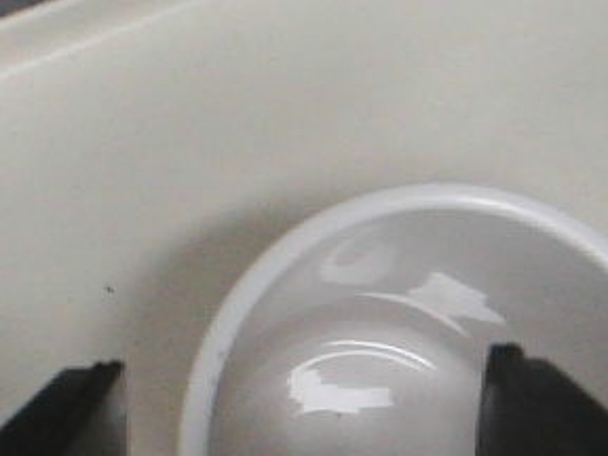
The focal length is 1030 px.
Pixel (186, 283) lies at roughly 26.0 centimetres from the camera.
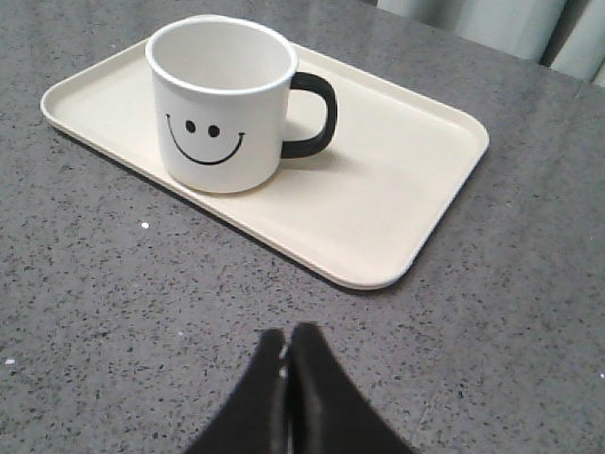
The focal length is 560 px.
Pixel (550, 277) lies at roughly 37.3 centimetres from the camera.
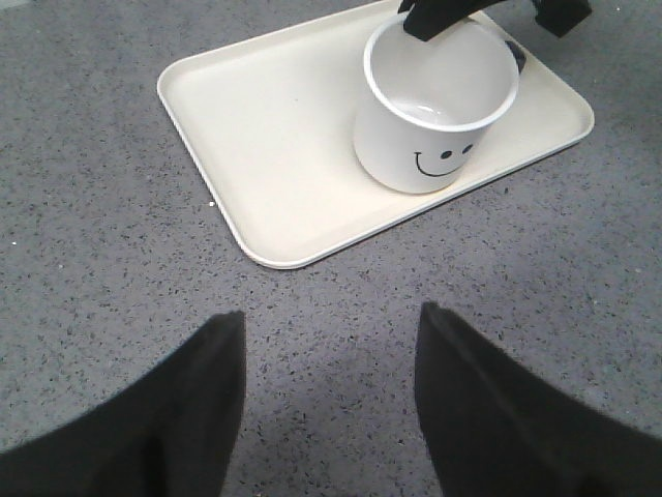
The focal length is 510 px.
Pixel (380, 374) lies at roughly 29.3 centimetres from the camera.
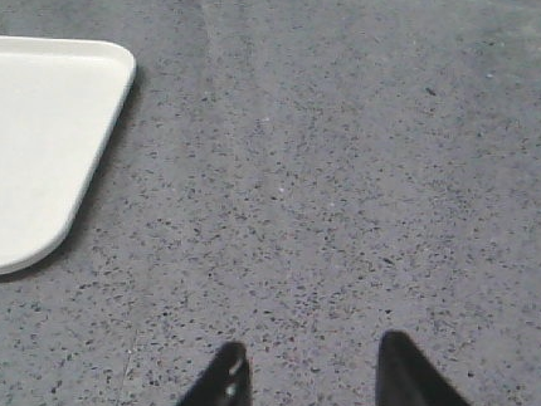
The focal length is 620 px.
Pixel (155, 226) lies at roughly 34.0 centimetres from the camera.
